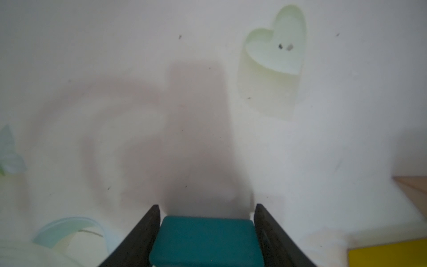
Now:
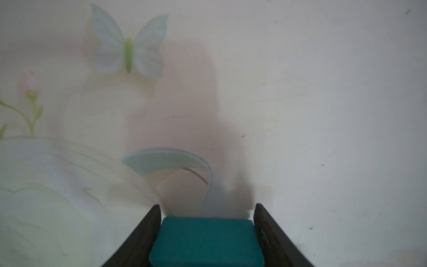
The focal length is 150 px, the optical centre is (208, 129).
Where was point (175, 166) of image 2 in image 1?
[71, 232]
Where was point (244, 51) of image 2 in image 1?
[73, 124]
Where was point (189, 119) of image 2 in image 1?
[62, 191]
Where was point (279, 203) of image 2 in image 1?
hidden
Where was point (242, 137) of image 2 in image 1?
[107, 189]
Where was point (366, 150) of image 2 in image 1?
[218, 158]
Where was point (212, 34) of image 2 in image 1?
[44, 123]
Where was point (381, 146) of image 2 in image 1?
[229, 149]
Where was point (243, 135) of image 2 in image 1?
[108, 187]
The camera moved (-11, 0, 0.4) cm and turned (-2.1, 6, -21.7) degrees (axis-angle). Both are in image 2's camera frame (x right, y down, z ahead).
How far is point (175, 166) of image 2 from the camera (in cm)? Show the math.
In image 1: (71, 232)
Lens distortion: small, but non-square pixels can throw off triangulation
Depth ~ 9.7 cm
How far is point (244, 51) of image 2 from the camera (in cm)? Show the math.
In image 1: (73, 124)
Lens distortion: small, but non-square pixels can throw off triangulation
Depth ~ 8.4 cm
